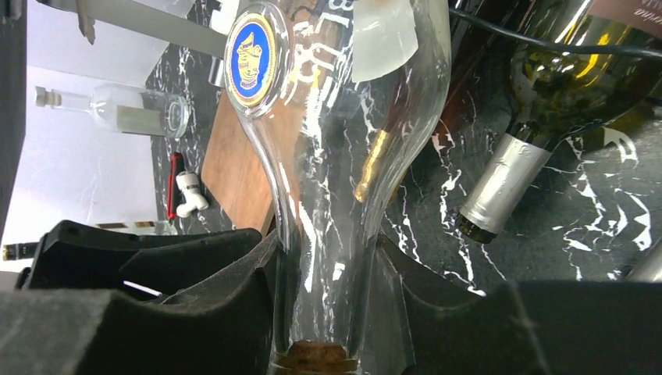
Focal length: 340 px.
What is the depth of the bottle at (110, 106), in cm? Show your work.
Real size ~ 8.6 cm
Endpoints: (107, 128), (115, 84)
Apparent size = sqrt((115 - 107)**2 + (128 - 84)**2) = 45 px
Depth = focal length * real size / apparent size = 340 * 8.6 / 45 = 65.0 cm
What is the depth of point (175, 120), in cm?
71.0
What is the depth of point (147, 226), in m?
0.726
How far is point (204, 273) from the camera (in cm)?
23.4
